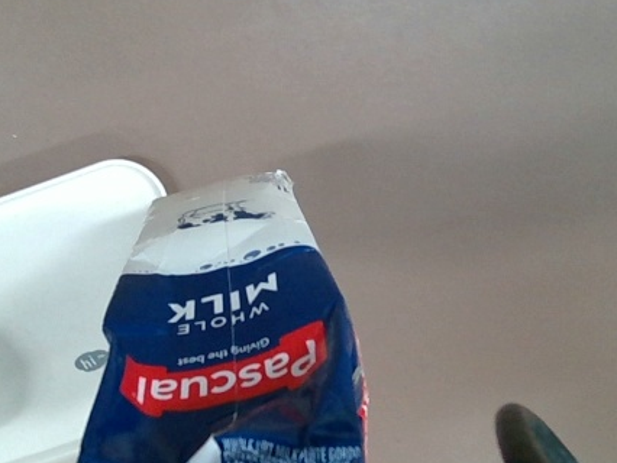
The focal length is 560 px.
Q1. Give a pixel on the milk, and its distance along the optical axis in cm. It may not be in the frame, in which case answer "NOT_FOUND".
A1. (228, 347), 13.2 cm

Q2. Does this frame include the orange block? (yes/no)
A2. no

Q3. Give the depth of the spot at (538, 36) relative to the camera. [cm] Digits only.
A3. 40.8

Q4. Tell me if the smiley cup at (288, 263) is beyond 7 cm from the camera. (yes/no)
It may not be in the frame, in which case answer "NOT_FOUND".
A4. NOT_FOUND

